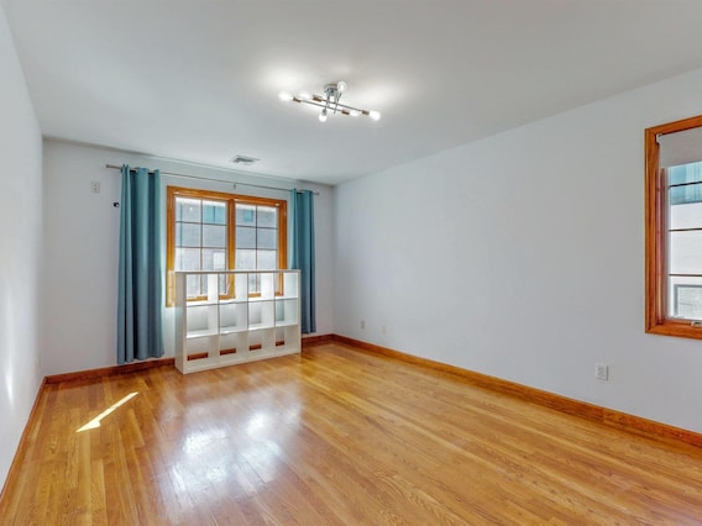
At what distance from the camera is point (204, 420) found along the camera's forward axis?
275cm

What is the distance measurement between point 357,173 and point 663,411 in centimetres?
396

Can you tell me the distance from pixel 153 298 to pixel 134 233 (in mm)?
750

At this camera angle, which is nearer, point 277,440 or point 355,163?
point 277,440

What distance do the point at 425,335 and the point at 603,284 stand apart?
6.22 ft

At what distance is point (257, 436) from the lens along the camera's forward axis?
249cm

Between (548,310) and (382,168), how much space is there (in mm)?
2661

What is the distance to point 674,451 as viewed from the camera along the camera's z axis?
230 cm

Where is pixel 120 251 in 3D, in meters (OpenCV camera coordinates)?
(-2.50, -0.13, 3.85)

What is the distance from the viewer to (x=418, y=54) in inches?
85.8

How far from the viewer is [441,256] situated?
13.2 feet

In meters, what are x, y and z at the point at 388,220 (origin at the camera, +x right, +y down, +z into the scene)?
(0.50, -0.57, 4.75)

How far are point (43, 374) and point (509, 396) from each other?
447cm

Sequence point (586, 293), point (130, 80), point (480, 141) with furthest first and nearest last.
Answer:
point (480, 141), point (586, 293), point (130, 80)

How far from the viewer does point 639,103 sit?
8.59 ft

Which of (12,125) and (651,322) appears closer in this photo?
(12,125)

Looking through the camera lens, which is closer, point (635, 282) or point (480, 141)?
point (635, 282)

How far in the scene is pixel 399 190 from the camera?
15.0 feet

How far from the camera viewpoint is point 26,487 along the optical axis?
75.7 inches

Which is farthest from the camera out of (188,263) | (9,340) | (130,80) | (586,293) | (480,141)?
(188,263)

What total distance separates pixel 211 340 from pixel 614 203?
421 cm

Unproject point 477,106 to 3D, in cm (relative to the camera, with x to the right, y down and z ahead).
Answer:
(102, -126, 289)

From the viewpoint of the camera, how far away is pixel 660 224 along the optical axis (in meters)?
2.58
